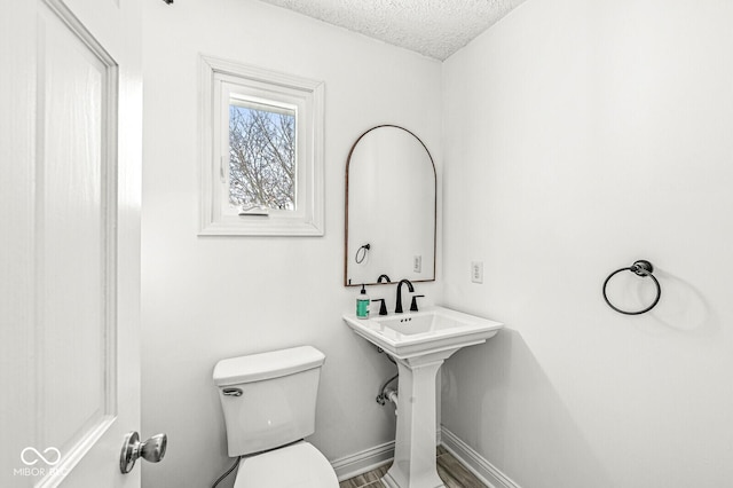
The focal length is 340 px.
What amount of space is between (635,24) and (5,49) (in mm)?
1684

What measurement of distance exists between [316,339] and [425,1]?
1.72 m

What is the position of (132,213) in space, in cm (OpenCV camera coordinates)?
(-44, -6, 65)

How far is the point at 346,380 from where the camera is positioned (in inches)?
72.3

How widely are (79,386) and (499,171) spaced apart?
5.79 feet

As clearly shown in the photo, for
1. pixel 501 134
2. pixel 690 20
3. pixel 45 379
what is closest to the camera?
pixel 45 379

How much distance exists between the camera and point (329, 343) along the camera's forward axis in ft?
5.84

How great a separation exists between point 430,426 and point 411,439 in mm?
110

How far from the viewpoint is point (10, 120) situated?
0.35 metres

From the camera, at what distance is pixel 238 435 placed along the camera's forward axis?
4.53 ft

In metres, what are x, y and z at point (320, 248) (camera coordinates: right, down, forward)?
(-0.24, 0.02, 1.77)

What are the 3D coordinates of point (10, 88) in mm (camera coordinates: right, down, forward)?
(-361, -157, 347)

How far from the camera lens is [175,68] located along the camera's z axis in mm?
1459

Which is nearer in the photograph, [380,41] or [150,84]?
[150,84]

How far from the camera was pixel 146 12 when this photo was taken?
1426 millimetres

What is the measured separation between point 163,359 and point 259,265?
551 mm

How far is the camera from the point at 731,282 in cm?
100

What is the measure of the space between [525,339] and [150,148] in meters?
1.87

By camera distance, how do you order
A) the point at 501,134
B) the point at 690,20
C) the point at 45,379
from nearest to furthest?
the point at 45,379 → the point at 690,20 → the point at 501,134

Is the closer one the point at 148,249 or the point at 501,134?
the point at 148,249

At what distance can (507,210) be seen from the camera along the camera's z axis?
171 centimetres

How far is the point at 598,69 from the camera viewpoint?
1328 mm

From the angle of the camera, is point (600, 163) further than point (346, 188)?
No
